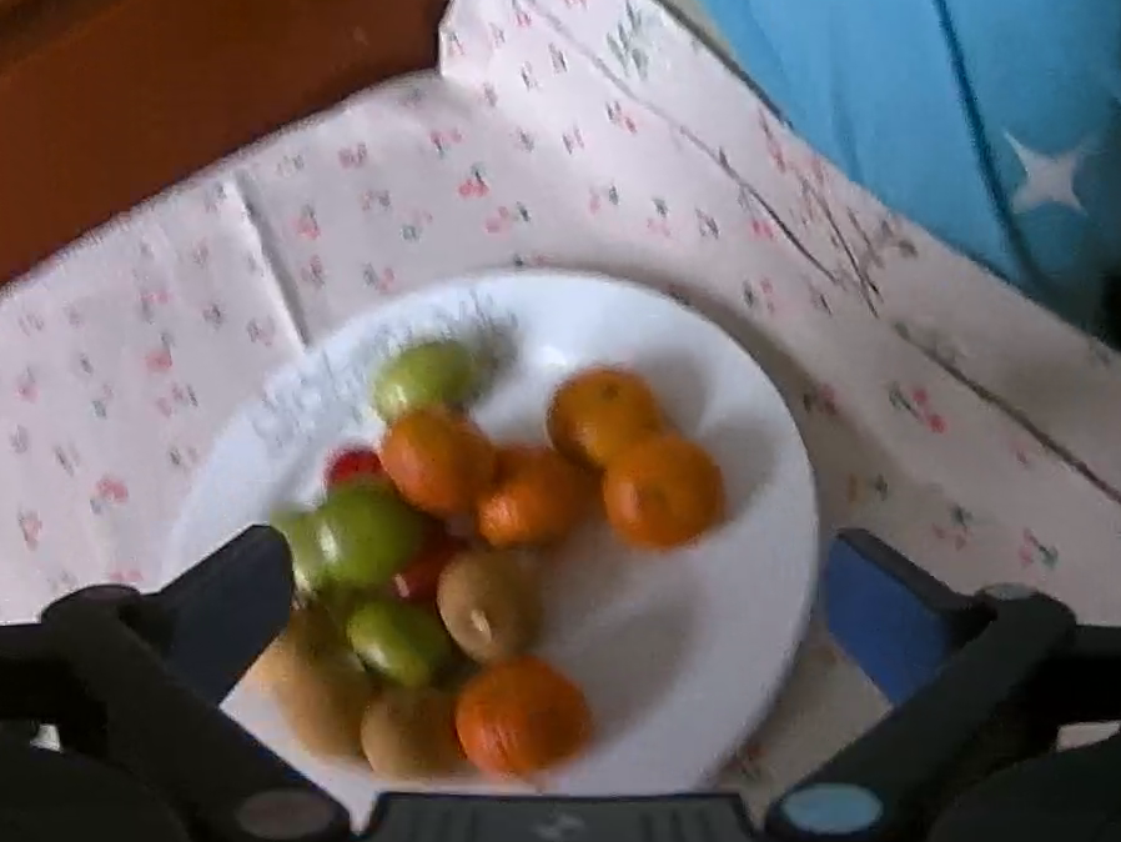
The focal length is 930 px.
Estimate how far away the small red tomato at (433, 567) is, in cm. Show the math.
Actual span: about 2.3 cm
Endpoints: (404, 600), (457, 541)
Span in pixels = sqrt((457 - 404)^2 + (600 - 541)^2) = 79 px
Distance from the camera = focal length * actual span / span in pixels = 930 * 2.3 / 79 = 27.1 cm
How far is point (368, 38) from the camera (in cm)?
44.2
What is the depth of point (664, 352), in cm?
30.4
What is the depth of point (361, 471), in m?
0.277
